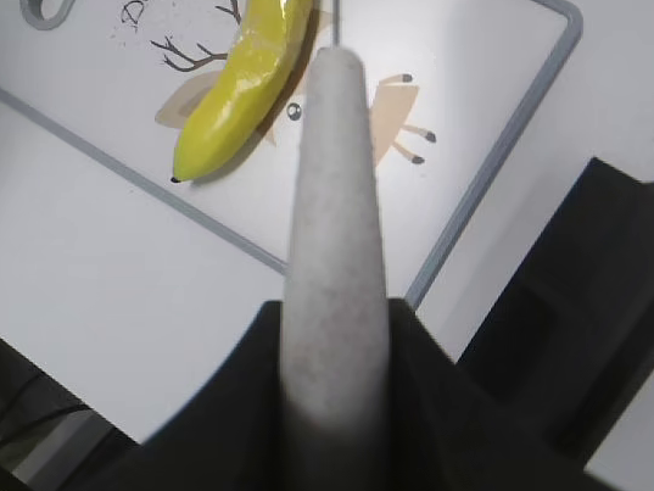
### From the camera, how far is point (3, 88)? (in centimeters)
Its depth is about 43.1 centimeters.

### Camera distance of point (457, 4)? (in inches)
About 13.4 inches from the camera.

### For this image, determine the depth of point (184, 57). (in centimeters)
Depth: 39.0 centimeters.

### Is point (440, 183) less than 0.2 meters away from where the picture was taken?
No

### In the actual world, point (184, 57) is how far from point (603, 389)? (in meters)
Approximately 0.311 meters.

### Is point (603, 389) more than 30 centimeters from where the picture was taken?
No

